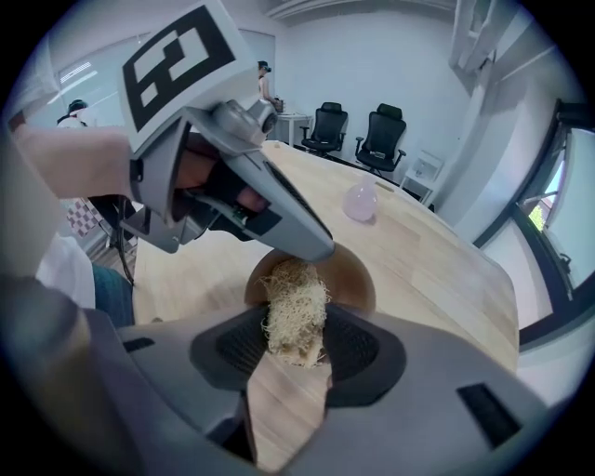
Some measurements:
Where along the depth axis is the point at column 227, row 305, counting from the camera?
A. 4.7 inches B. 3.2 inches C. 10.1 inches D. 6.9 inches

D. 6.9 inches

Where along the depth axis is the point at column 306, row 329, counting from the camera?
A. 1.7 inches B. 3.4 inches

B. 3.4 inches

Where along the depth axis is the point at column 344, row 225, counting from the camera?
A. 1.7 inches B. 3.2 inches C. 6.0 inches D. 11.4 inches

D. 11.4 inches

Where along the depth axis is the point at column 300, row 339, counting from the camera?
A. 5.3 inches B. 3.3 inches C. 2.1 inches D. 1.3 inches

B. 3.3 inches

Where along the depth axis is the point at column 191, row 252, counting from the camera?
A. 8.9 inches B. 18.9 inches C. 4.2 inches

A. 8.9 inches

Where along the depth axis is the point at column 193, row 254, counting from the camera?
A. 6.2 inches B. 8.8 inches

B. 8.8 inches

